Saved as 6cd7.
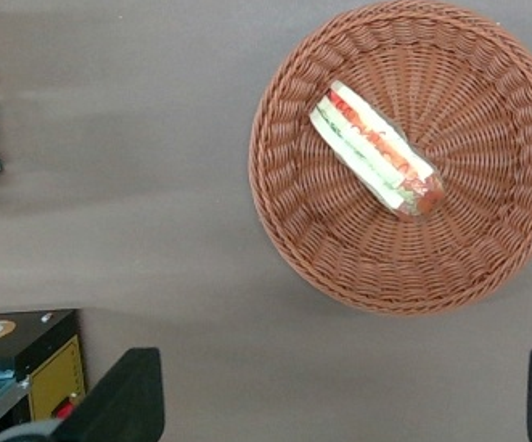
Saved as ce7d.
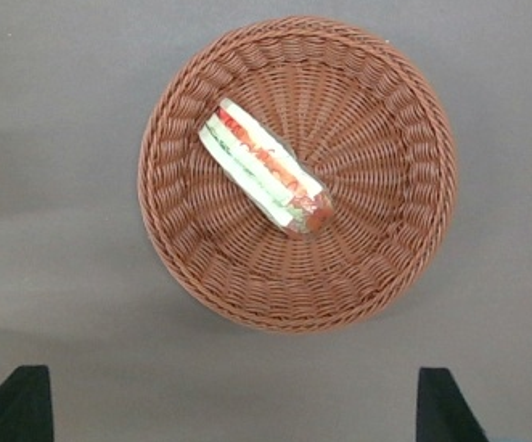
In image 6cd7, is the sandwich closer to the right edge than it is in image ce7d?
yes
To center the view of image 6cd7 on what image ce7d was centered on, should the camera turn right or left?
right
